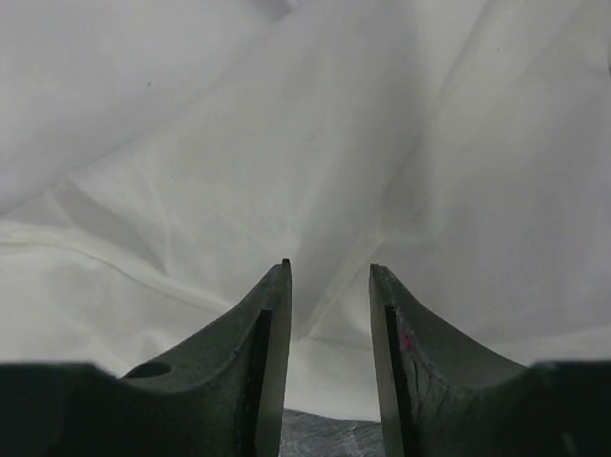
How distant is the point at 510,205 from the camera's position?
15.9cm

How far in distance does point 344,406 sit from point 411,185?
86 mm

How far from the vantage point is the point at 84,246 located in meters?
0.18

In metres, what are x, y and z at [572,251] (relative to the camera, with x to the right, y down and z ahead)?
(0.086, 0.008, 0.151)

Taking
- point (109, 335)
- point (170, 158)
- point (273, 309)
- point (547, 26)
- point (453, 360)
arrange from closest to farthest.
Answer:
point (453, 360), point (273, 309), point (547, 26), point (170, 158), point (109, 335)

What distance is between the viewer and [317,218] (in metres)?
0.17

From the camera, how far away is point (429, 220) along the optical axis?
0.17 m

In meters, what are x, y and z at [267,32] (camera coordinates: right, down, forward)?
(-0.012, -0.065, 0.158)

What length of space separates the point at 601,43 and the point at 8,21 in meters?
0.20

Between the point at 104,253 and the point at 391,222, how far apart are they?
0.10m

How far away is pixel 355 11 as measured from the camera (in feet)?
0.47

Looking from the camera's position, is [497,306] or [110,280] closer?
[497,306]

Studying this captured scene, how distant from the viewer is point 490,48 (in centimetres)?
14.4

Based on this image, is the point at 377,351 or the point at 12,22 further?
the point at 12,22

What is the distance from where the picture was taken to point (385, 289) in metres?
0.12

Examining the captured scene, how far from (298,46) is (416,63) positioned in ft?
0.12

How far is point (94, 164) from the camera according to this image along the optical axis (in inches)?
6.84

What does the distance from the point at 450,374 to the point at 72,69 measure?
166 millimetres

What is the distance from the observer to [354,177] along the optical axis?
0.16m

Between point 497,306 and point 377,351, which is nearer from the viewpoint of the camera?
point 377,351

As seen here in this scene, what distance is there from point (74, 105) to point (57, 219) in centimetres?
4.1

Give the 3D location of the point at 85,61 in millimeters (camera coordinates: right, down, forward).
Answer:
(-77, -59, 172)

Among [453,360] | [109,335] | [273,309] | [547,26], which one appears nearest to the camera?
[453,360]
